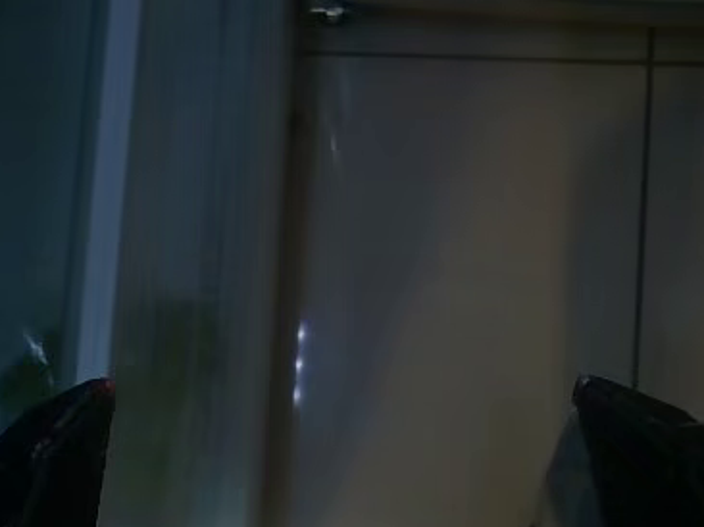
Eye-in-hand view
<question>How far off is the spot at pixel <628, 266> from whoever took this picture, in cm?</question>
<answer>around 55.7 cm</answer>
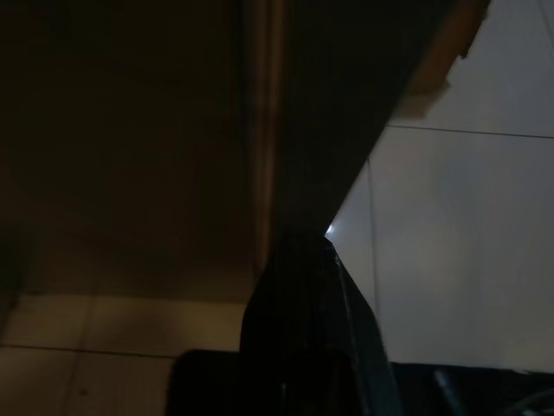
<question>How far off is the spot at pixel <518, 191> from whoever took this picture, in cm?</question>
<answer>around 79.8 cm</answer>
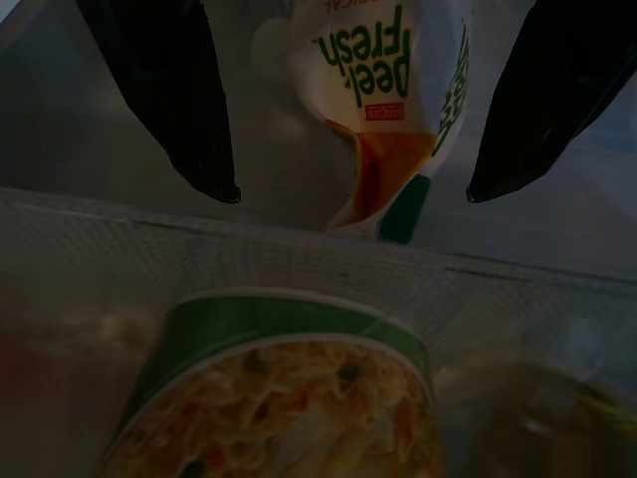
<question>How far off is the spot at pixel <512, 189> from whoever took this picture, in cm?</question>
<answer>around 9.0 cm</answer>
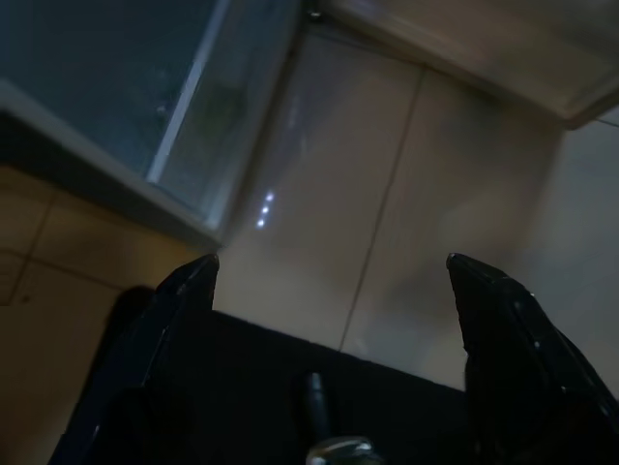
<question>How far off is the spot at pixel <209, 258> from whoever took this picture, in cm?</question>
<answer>around 10.2 cm</answer>
